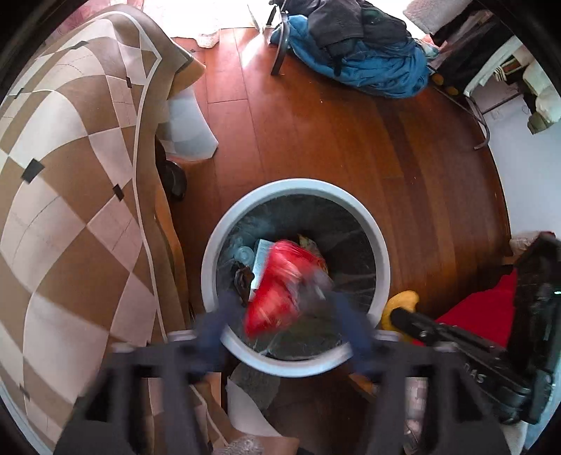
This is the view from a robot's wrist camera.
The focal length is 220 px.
Input: What's the depth to point (151, 247)? Answer in inches. A rough figure will do.
Output: 7
Input: farther from camera: point (241, 275) or point (436, 145)?
Output: point (436, 145)
Input: Tell me if point (201, 254) is beyond 40 inches from the camera.
Output: No.
Input: Guess how far point (334, 165) is from the lens. Answer in inches. A rough figure will do.
Output: 23
Input: Point (193, 138) is how far from the camera? Answer in inches. A rough figure will do.
Output: 16
Input: Estimate the true distance between point (198, 371) and point (334, 165). Answer in inches. A rough figure will do.
Output: 24
